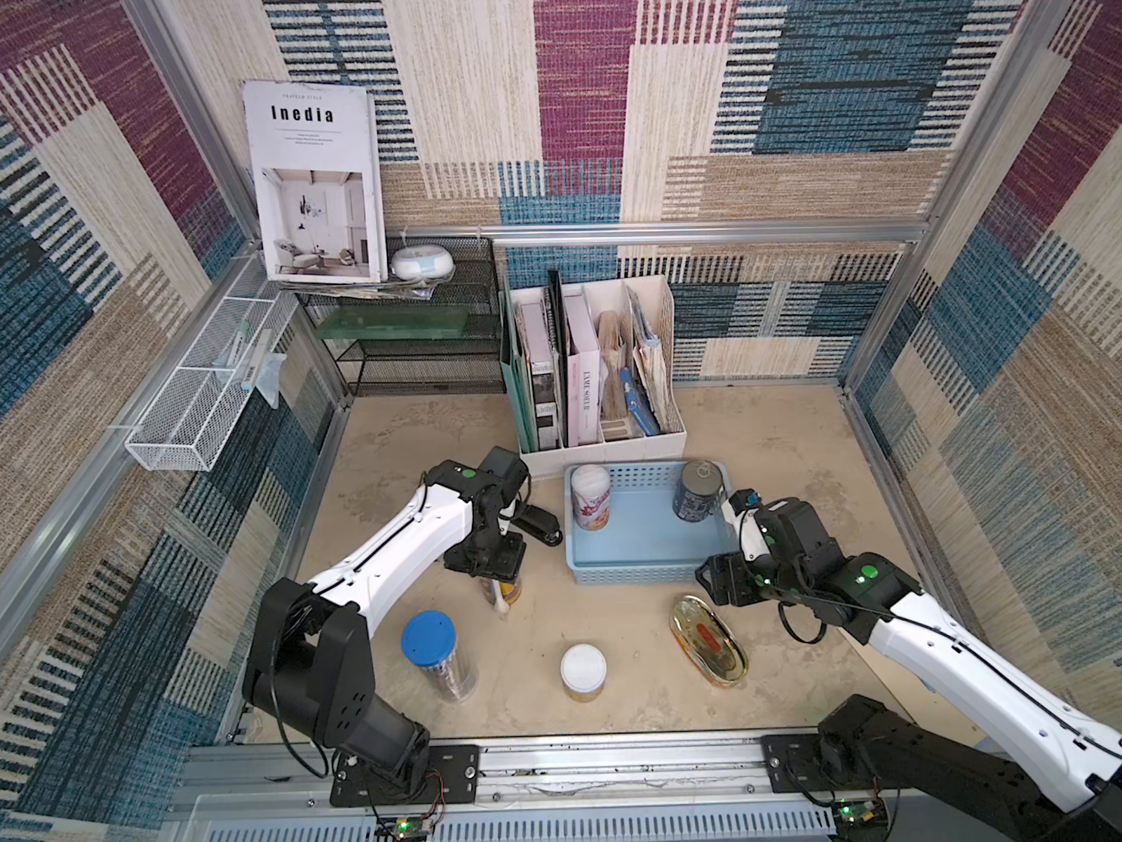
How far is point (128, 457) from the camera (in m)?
0.640
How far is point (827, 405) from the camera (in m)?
1.216
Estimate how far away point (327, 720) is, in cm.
43.2
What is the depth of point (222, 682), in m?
0.849
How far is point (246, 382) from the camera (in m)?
0.759
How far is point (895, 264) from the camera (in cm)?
104.4
